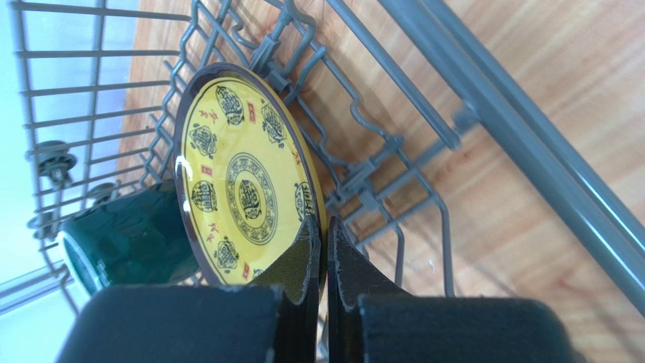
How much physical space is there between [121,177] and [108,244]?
0.158m

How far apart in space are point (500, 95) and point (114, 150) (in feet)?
1.278

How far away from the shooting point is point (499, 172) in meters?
0.139

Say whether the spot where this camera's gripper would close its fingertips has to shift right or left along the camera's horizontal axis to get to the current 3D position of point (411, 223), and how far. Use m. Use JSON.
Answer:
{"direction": "right", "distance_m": 0.045}

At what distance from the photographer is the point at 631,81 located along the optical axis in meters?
0.107

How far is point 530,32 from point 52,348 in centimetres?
61.7

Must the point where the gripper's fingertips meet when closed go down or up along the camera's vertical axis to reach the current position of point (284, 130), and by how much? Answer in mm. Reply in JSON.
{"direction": "up", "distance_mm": 44}

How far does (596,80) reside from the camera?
0.366ft

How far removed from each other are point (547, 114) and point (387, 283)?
0.097 meters

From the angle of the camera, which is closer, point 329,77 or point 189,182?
point 329,77

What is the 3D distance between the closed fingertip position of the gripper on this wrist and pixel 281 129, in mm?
50

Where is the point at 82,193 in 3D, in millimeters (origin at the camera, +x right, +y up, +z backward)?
(-246, -9, -325)

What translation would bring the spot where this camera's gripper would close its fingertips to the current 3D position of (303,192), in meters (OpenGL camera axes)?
(-0.010, 0.015, -0.005)

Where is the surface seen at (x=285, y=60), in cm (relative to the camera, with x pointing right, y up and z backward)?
(-2.4, 7.2, -18.8)

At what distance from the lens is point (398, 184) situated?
16.7 centimetres

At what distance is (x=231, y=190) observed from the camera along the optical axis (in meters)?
0.206

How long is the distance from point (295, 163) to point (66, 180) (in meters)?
0.238

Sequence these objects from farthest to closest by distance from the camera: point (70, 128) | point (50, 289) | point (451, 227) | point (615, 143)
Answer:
point (50, 289) > point (70, 128) > point (451, 227) > point (615, 143)

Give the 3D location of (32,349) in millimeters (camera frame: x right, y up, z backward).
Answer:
(-391, -218, -431)

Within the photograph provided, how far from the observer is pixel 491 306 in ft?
0.107

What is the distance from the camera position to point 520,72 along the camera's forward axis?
4.88 inches

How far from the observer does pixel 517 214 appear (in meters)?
0.140

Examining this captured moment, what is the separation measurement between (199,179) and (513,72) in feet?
0.626

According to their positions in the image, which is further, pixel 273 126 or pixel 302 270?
pixel 273 126

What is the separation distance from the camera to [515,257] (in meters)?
0.146

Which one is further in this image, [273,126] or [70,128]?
[70,128]

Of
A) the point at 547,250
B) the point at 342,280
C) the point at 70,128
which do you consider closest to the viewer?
the point at 342,280
